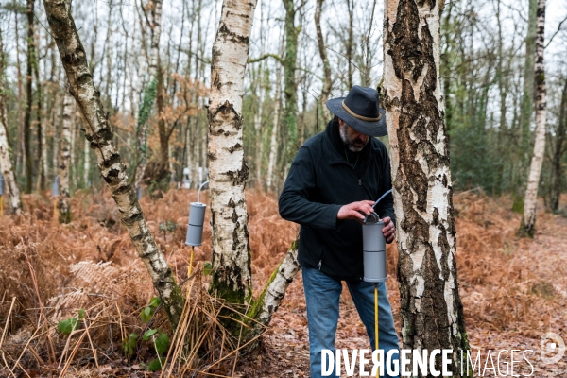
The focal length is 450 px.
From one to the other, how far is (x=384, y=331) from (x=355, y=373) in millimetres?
1097

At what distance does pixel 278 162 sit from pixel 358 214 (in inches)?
1098

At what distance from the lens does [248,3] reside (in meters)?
3.51

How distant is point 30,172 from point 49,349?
12.0 metres

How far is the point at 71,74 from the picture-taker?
2846 mm

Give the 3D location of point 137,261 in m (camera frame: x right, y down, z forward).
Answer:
(-1.74, 0.86, 5.37)

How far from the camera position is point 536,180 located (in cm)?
1109

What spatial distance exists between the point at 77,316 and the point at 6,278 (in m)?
1.12

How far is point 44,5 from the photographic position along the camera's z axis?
2574mm

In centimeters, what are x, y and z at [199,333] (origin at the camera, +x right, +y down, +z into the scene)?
(-63, 108, 339)

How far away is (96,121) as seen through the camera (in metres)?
2.94

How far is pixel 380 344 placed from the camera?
3168 millimetres

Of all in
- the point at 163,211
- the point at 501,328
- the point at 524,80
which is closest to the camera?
the point at 501,328

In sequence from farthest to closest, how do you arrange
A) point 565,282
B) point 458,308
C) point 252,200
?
point 252,200, point 565,282, point 458,308

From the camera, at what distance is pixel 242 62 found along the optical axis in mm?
3543

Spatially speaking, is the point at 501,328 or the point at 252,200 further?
the point at 252,200

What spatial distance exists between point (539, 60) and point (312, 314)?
1061 centimetres

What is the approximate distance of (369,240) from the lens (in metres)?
2.67

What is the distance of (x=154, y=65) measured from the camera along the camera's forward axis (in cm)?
1192

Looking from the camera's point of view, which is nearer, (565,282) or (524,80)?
(565,282)

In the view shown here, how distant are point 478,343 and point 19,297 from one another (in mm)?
4614

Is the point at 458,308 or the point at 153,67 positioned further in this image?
the point at 153,67

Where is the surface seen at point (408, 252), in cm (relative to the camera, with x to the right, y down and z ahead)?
(66, 34, 239)
